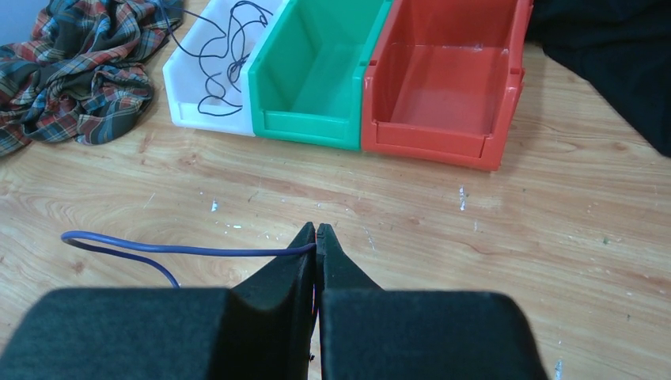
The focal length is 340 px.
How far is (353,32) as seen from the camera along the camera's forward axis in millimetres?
414

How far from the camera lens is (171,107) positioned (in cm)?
40.1

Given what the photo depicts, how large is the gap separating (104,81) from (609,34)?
61.4 centimetres

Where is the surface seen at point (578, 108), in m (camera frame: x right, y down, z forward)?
(0.227, -0.073, 0.312)

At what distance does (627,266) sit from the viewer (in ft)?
0.799

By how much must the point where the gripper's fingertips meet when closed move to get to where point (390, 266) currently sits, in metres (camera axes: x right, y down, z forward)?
(0.055, 0.047, 0.140)

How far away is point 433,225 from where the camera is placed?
0.972 feet

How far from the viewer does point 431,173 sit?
32.0 centimetres

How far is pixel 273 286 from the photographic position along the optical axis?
0.079 meters

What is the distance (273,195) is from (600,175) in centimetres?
29.5

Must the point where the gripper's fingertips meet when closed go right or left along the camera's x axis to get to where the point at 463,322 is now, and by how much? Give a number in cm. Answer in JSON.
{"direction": "right", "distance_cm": 1.8}

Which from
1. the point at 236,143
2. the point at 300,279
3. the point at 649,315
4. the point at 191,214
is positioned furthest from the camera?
the point at 236,143

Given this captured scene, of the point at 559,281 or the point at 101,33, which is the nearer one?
the point at 559,281

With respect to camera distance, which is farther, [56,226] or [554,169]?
[56,226]

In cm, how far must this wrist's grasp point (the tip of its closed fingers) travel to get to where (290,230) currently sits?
18.7

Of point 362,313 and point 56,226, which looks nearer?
point 362,313

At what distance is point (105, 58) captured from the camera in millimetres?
479

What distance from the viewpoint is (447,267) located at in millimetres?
276

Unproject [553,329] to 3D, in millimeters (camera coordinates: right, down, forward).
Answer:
(156, 100, 237)

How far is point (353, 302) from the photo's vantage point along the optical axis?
3.3 centimetres

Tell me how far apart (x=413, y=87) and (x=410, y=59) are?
0.139 feet

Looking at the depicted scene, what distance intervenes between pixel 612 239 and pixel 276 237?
0.910 feet

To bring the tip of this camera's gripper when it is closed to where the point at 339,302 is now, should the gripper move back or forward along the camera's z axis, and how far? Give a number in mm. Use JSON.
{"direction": "back", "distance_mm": 116}

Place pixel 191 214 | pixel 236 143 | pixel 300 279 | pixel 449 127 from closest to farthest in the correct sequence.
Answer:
pixel 300 279
pixel 449 127
pixel 191 214
pixel 236 143

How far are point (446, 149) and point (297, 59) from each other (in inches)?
8.36

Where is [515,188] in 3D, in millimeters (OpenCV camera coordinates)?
(158, 0, 292)

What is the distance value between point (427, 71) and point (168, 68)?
0.291m
